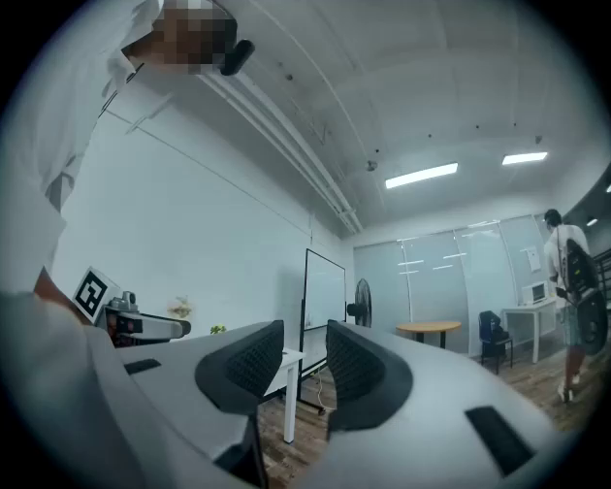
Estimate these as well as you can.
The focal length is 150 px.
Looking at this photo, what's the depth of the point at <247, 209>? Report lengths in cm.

143.0 cm

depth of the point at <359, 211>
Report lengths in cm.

353.3 cm

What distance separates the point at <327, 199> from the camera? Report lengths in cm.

233.1 cm

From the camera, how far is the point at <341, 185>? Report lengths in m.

3.029 m

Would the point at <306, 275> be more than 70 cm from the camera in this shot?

yes

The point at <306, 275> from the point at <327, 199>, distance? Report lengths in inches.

53.3 in

